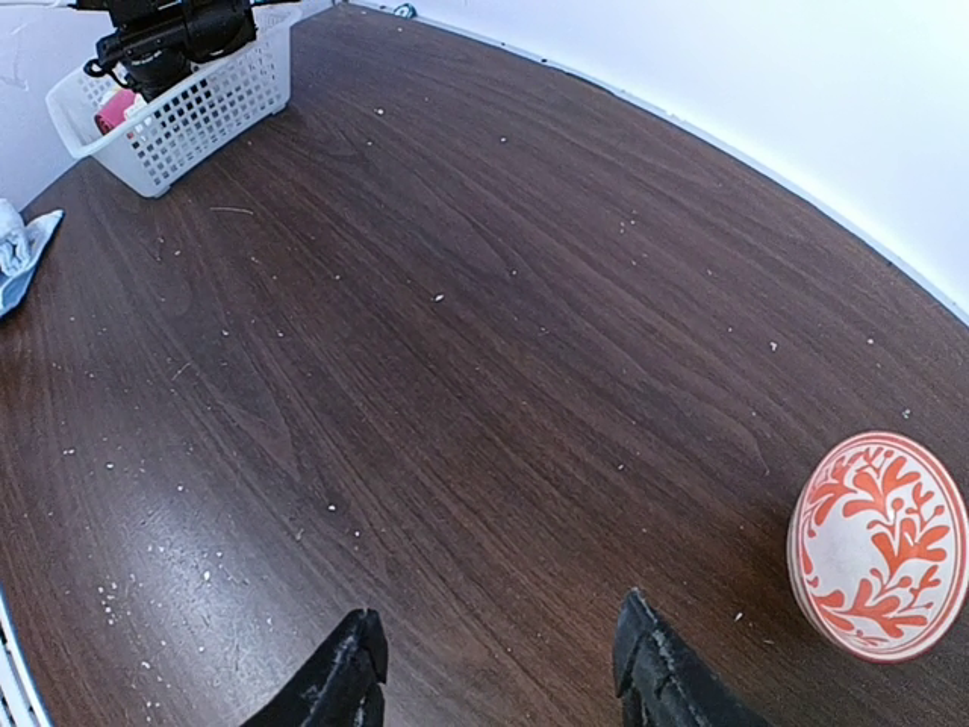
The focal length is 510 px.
the red-and-white patterned bowl near x=875, y=538 offset from the jaw tips along pointing direction (inches) = 4
fingertip-to-red-and-white patterned bowl near x=875, y=538 lateral offset (inches; count right as positive) = 8
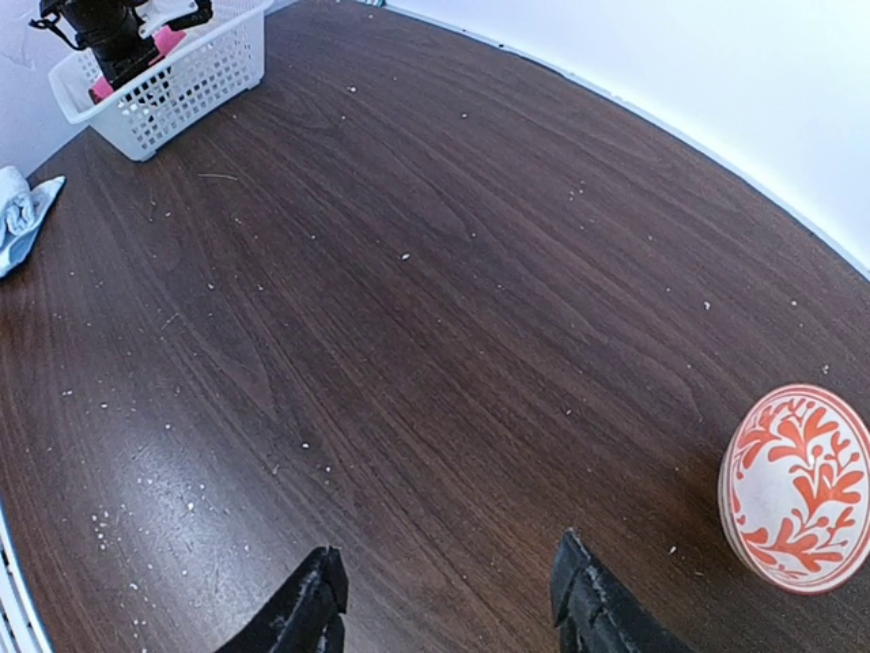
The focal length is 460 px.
the red-and-white patterned bowl near x=795, y=465 offset from the jaw tips along pointing direction (inches) = 4
fingertip-to-red-and-white patterned bowl near x=795, y=465 lateral offset (inches; count right as positive) = 9
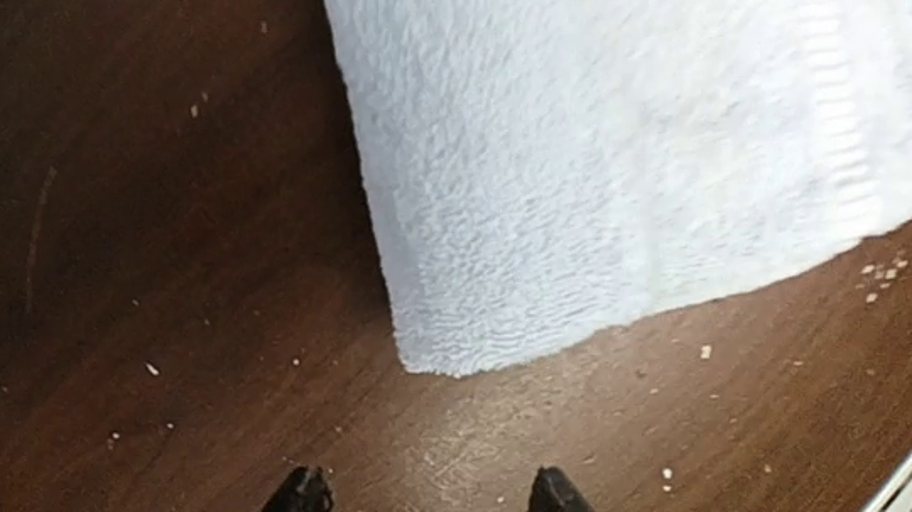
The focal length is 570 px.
the towel near x=632, y=46 offset from the jaw tips along pointing direction (inches) = 4
